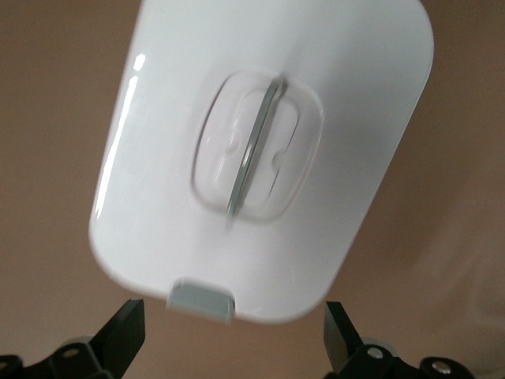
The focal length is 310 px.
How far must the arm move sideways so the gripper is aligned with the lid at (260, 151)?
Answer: right: 1.5 cm
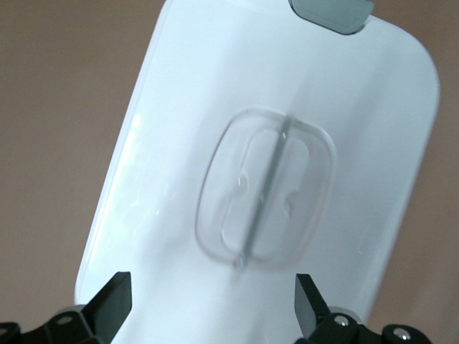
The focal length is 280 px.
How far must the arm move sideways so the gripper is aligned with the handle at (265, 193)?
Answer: right: 4.0 cm
